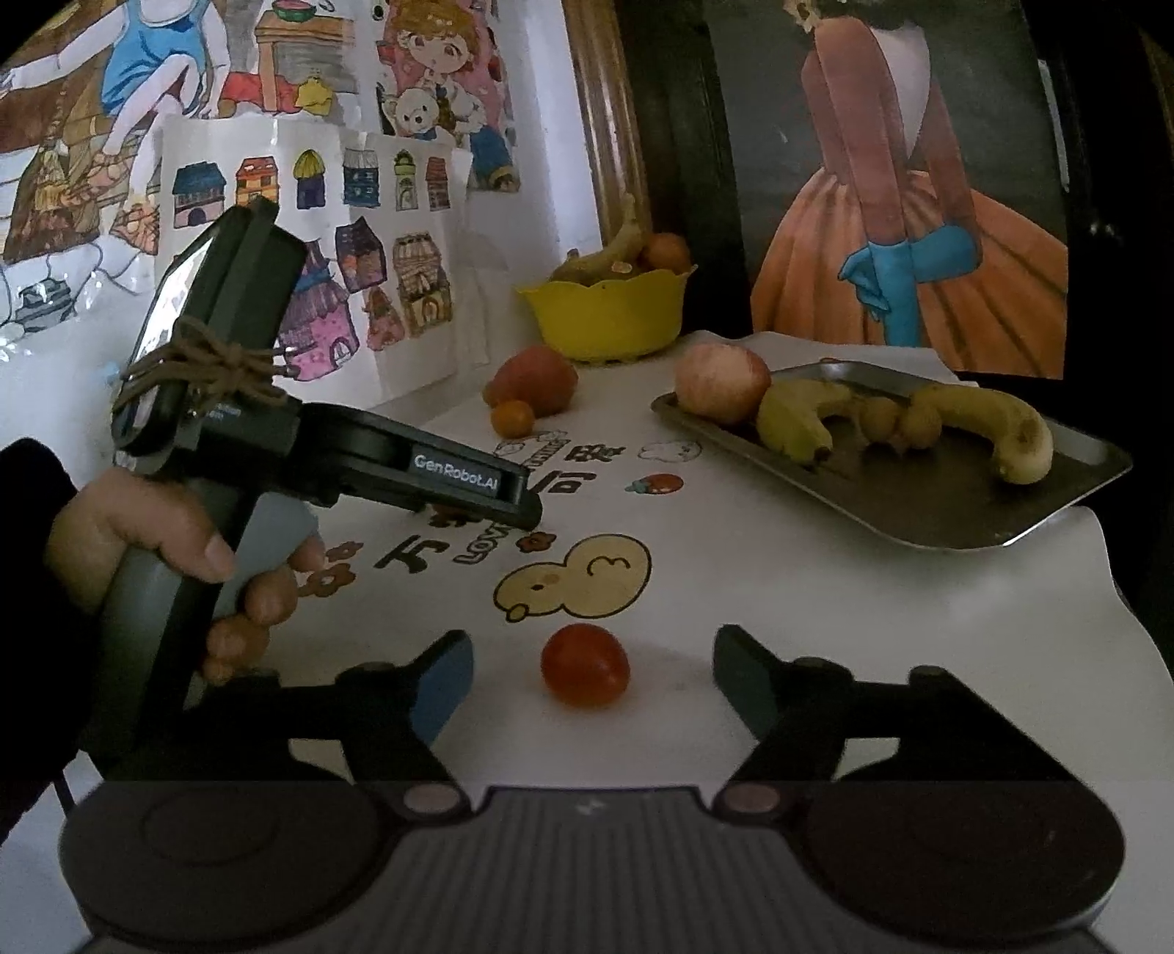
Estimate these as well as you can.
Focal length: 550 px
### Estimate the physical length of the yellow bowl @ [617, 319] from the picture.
Approx. 0.167 meters.

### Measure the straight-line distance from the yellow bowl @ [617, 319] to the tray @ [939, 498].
Approx. 0.420 meters.

